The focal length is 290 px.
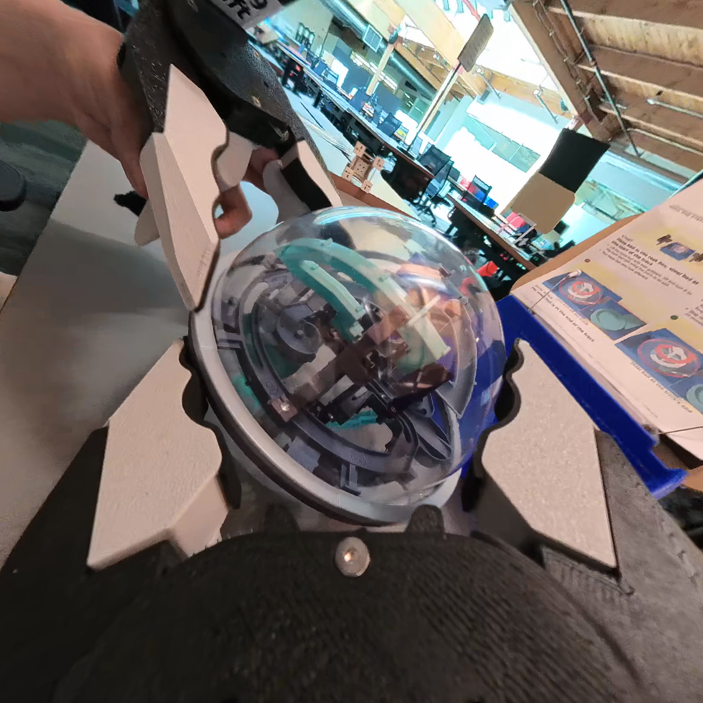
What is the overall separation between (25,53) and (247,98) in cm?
12.3

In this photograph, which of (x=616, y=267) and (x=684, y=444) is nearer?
(x=684, y=444)

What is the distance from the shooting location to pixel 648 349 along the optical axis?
1.178ft

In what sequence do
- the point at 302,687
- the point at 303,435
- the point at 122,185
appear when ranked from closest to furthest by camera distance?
the point at 302,687 < the point at 303,435 < the point at 122,185

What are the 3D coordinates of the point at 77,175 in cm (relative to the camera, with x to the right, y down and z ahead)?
(-25.3, -16.2, 27.2)

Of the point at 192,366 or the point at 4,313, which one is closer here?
the point at 192,366

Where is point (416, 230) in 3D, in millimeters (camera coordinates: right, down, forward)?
(30, -56, 137)

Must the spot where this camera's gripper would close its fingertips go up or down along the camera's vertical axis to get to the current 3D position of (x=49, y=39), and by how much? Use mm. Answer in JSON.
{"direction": "up", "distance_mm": 146}

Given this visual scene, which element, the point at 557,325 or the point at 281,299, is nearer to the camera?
the point at 281,299

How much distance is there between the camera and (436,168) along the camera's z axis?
12.517ft

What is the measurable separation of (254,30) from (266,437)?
16.671 feet

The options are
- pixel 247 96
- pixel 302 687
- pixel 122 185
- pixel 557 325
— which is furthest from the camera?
pixel 557 325

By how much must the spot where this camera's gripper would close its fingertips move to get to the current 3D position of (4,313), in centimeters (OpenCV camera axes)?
(-19.3, -0.6, 1.2)

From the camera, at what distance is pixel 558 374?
0.384 metres

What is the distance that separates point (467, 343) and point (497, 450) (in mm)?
57

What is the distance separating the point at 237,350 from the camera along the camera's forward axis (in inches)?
4.36

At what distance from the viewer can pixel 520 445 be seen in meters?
0.074

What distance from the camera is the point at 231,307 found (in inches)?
4.61

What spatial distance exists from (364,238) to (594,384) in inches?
14.71

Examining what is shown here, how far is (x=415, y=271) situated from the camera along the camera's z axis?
122mm

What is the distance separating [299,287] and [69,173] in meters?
1.955

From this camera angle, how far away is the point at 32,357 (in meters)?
0.157

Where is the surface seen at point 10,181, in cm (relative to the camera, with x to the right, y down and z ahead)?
(-33.0, -16.4, 28.5)

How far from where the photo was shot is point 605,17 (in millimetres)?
3891

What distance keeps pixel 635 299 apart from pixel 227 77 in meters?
0.504

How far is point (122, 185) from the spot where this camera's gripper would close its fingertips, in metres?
0.313

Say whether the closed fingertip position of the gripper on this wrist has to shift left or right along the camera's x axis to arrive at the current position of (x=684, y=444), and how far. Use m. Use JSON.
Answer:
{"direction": "right", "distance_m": 0.341}
